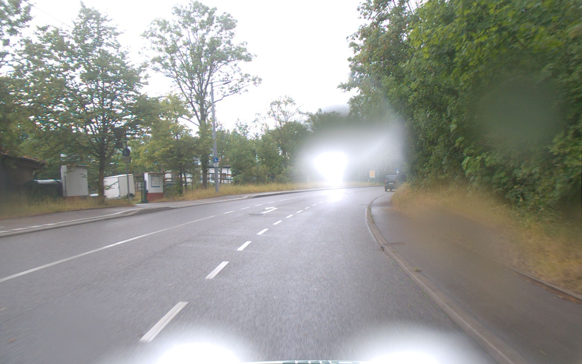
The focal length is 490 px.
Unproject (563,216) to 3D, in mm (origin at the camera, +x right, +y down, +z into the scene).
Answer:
(4909, 653, 8954)

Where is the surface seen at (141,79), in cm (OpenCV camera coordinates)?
(-729, -449, 2312)

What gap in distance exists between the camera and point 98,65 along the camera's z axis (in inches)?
846

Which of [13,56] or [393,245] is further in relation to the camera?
[13,56]

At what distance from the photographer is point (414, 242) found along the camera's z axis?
10742 mm

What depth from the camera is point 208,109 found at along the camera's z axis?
4374cm

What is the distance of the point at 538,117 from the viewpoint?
8.71 metres

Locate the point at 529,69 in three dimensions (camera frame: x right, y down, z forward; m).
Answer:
(4.46, -1.99, 9.33)

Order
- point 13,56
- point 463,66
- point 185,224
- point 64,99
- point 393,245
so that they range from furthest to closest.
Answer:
point 64,99, point 13,56, point 185,224, point 463,66, point 393,245

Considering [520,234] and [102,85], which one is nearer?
[520,234]

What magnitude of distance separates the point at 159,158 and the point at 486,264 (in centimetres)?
3104

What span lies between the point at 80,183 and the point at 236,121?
107ft

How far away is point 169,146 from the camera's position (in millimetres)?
34623

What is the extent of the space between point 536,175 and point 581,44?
7.60ft

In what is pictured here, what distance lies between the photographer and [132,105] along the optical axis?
24.3 m

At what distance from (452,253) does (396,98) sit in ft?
29.3

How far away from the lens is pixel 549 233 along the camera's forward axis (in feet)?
27.3

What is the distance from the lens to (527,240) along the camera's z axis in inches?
316

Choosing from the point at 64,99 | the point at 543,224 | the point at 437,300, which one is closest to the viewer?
the point at 437,300

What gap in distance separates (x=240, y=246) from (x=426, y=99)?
721 centimetres

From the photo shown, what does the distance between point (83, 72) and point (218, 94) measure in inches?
919

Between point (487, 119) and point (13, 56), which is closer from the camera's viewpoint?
point (487, 119)

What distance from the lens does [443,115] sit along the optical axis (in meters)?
14.5
